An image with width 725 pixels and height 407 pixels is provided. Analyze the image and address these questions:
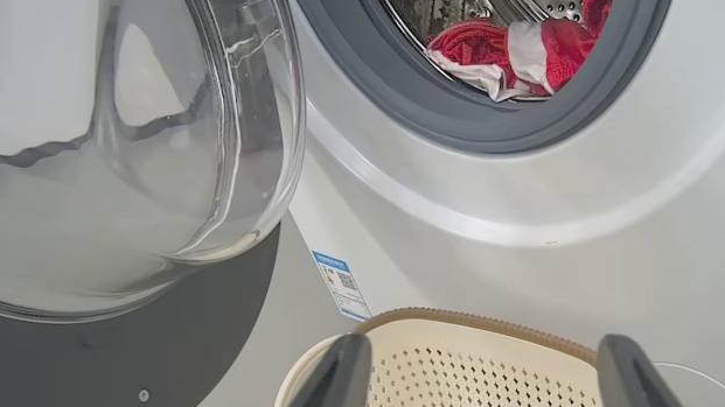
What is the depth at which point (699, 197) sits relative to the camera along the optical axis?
318 mm

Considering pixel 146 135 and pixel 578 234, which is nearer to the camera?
pixel 146 135

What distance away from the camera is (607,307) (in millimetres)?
422

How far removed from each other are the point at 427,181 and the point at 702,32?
27.0 centimetres

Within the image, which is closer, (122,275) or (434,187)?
(122,275)

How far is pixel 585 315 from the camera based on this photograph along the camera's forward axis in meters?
0.445

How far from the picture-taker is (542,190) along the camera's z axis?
1.408 ft

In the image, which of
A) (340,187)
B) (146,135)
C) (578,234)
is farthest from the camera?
(340,187)

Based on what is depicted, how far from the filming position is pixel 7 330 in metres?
0.283

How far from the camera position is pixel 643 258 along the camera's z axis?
0.372 metres

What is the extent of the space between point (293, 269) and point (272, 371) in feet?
0.733

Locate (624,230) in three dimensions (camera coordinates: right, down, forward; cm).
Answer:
(18.0, 1.8, 37.1)

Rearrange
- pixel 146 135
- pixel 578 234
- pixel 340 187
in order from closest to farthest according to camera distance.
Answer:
pixel 146 135 → pixel 578 234 → pixel 340 187

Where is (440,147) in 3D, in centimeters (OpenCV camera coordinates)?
(6.7, -4.7, 48.6)

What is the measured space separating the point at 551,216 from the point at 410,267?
19.2cm

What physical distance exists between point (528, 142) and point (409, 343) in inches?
9.99

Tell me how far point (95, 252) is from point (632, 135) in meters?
0.310

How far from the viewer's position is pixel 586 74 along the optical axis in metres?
0.349

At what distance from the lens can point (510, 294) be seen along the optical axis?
0.498 meters

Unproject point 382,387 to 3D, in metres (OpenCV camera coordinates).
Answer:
(0.020, 0.185, 0.563)

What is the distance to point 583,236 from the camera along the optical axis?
404 mm

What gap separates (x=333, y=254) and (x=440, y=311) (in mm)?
187

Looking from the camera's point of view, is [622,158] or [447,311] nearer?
[622,158]
